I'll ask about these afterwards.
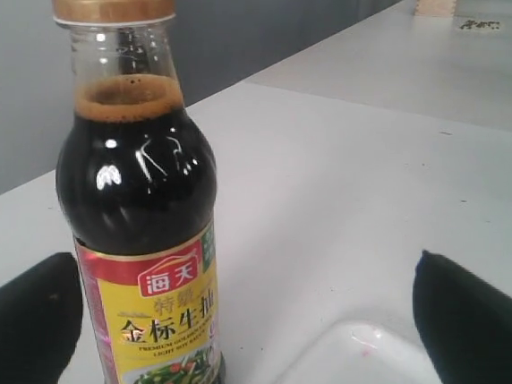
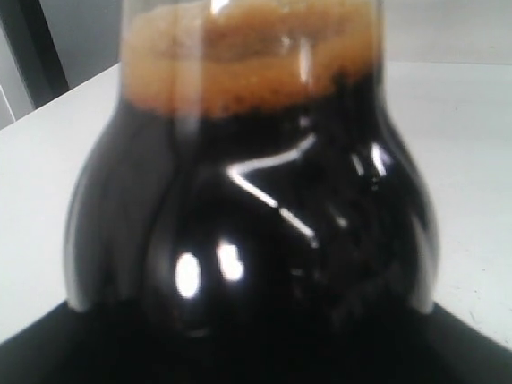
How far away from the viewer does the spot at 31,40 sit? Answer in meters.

It's roughly 0.895 meters from the lens.

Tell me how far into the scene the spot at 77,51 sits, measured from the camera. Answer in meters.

It's about 0.969 meters away.

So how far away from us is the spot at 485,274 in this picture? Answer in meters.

The camera is 0.270 meters from the spot at 485,274.

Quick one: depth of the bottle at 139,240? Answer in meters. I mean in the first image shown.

It's roughly 0.171 meters from the lens.

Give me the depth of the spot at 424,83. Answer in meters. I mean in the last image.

Close to 0.508 meters.

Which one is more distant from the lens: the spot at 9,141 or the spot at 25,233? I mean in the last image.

It's the spot at 9,141.

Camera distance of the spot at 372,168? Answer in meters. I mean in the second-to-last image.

I'd estimate 0.501 meters.

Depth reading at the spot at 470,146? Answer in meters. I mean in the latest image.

About 0.390 meters from the camera.

